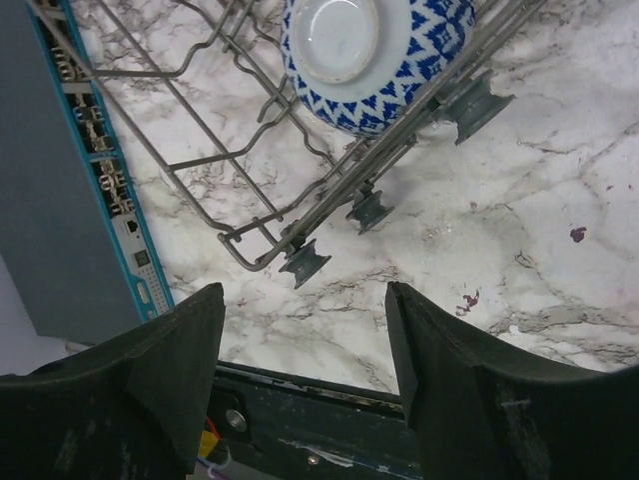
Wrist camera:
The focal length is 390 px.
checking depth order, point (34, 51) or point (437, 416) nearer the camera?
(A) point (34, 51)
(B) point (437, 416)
(B)
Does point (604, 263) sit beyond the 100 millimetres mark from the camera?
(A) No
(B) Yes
(B)
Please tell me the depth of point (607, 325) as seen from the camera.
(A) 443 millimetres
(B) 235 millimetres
(B)
